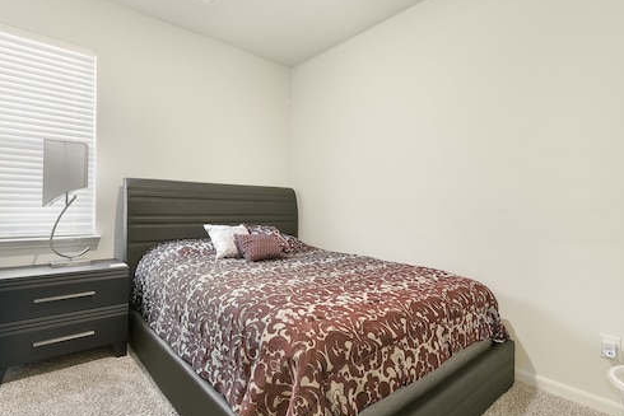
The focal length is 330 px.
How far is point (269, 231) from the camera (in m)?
2.90
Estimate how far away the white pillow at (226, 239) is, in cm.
257.6
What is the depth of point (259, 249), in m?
2.51
